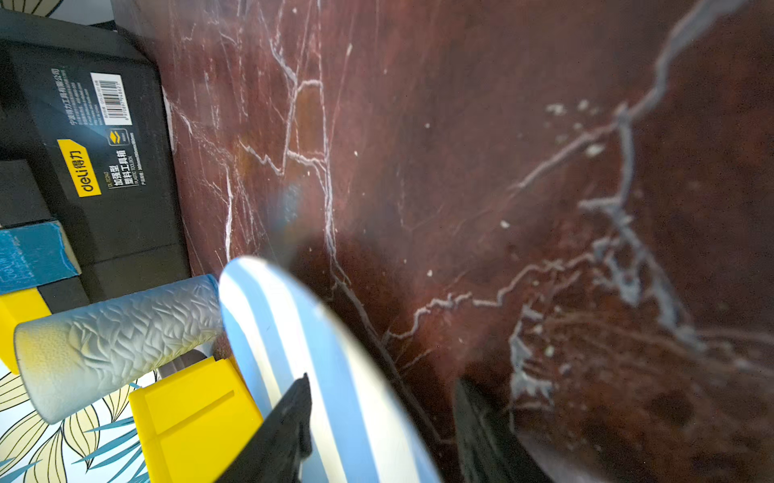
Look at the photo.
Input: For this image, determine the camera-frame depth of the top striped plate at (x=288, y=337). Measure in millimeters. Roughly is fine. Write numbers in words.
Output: One hundred seventy-three millimetres
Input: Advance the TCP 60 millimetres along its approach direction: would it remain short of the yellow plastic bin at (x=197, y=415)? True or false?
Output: True
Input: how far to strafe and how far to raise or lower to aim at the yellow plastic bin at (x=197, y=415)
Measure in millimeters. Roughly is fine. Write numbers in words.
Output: One hundred ninety-four millimetres to the left and two hundred five millimetres down
